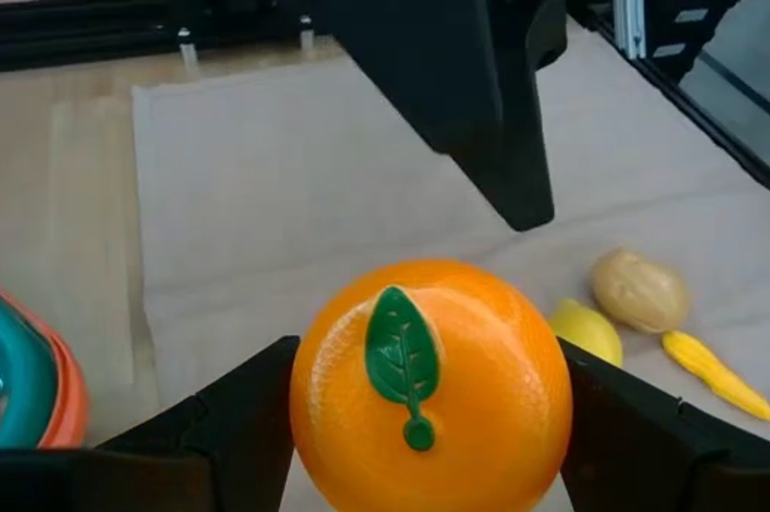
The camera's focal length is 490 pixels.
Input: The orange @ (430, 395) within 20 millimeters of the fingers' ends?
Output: Nope
